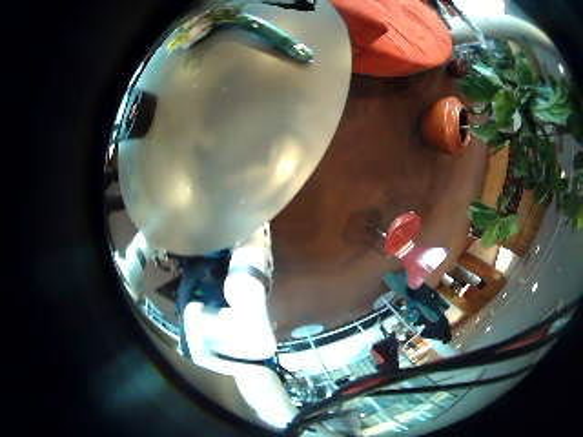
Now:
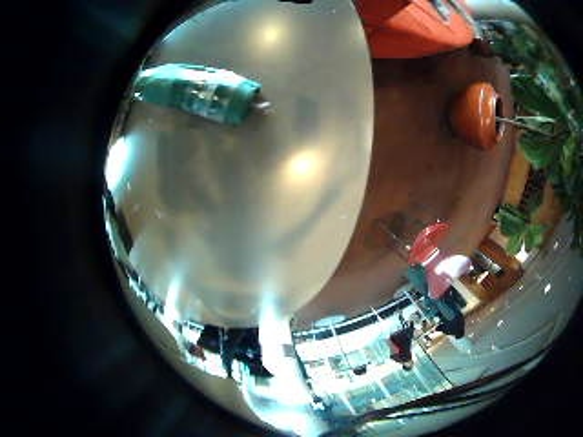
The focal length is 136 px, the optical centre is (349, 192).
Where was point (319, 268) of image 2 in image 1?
[313, 151]
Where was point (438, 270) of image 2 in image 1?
[415, 260]
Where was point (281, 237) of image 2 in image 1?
[299, 117]
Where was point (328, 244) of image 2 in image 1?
[322, 131]
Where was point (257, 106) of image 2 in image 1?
[309, 63]
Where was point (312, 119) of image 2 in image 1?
[327, 73]
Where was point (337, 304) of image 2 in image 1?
[315, 311]
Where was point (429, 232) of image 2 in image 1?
[403, 222]
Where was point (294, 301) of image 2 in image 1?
[285, 190]
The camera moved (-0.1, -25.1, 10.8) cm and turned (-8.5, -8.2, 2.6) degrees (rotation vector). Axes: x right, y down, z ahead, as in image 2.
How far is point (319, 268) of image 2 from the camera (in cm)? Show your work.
In image 1: (313, 151)
Lens distortion: too large to triangulate
Depth by eye ~ 18.7 cm
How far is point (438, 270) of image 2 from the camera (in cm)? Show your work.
In image 1: (415, 260)
Lens distortion: too large to triangulate
Depth by eye ~ 93.9 cm
